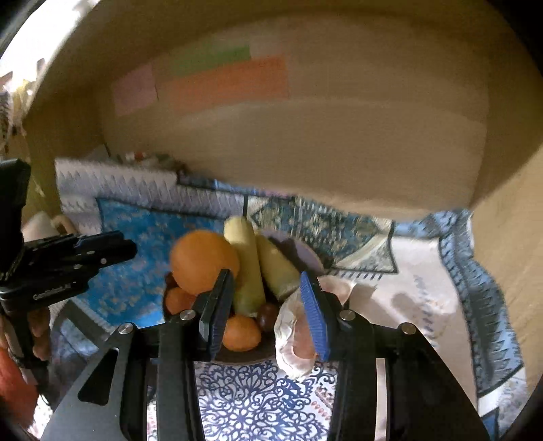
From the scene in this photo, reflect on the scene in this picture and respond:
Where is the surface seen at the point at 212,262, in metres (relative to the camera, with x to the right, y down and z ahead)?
(-0.043, 0.030, 0.165)

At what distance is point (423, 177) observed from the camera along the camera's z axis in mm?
241

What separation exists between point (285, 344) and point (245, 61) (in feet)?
1.096

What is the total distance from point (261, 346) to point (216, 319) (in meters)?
0.126

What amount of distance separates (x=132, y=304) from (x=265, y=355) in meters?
0.197

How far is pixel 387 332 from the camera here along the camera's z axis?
2.59 inches

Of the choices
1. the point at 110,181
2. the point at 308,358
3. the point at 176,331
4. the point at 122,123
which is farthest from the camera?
the point at 122,123

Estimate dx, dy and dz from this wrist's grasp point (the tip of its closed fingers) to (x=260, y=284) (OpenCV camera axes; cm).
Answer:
(-0.6, 2.4, 7.9)

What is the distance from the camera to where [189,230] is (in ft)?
1.100

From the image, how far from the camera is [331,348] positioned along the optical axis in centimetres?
6.2

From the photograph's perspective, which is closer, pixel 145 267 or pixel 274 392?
pixel 274 392

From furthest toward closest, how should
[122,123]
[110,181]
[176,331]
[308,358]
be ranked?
1. [122,123]
2. [110,181]
3. [308,358]
4. [176,331]

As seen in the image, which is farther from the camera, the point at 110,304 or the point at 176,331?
the point at 110,304

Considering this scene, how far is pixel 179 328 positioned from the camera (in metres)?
0.066

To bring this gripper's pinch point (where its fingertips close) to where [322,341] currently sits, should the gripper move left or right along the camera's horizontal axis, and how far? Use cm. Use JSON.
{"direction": "right", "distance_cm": 2.1}

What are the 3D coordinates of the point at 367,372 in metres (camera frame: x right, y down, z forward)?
(0.030, 0.044, 0.046)

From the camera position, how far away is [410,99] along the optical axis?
7.35 inches

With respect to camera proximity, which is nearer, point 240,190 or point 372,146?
point 372,146

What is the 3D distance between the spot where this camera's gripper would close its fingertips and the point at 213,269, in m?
0.055

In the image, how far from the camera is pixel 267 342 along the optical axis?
17.8cm

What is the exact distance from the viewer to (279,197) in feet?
1.087

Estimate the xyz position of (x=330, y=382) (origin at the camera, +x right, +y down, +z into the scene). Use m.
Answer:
(0.059, 0.143, 0.144)

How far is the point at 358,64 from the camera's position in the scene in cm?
18.6

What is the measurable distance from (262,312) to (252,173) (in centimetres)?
22.7

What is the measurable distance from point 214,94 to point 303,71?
0.136 m

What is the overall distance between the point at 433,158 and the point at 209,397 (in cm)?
39.3

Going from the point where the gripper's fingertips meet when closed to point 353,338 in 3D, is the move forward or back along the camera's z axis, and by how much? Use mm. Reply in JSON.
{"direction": "back", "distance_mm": 68}
